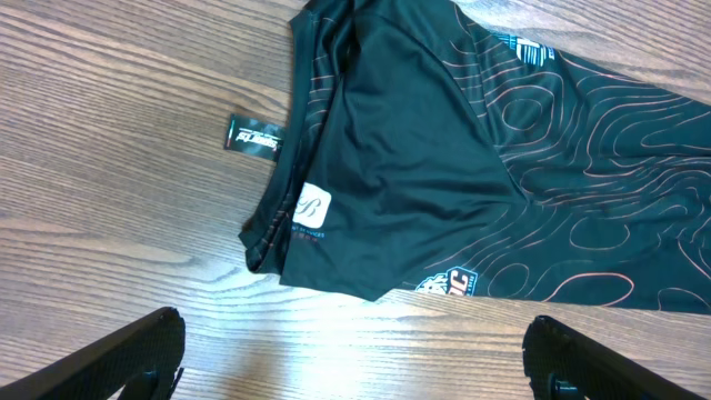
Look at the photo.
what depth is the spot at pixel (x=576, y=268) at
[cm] 36.3 centimeters
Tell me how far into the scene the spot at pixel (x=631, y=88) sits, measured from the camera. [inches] 12.5 inches
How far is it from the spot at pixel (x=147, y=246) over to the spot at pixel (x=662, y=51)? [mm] 482 millimeters
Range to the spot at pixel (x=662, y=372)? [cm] 42.0 centimeters
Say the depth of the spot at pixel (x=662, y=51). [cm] 31.1 centimeters
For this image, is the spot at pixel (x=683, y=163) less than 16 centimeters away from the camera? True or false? false
